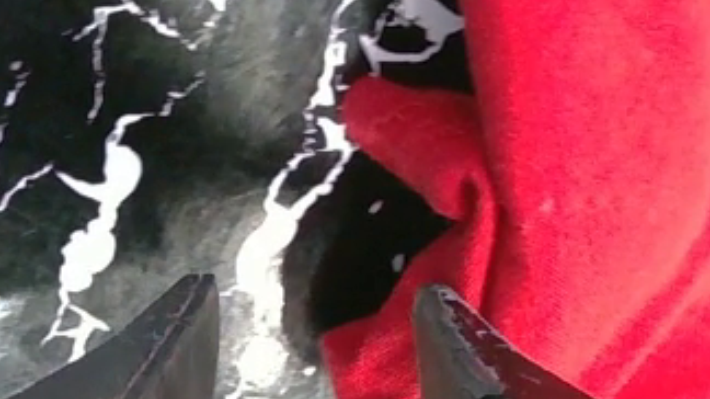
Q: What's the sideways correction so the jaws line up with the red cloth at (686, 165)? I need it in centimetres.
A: Right: 6.7 centimetres
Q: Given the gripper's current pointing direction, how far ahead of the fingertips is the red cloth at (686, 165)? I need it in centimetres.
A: 2.3 centimetres
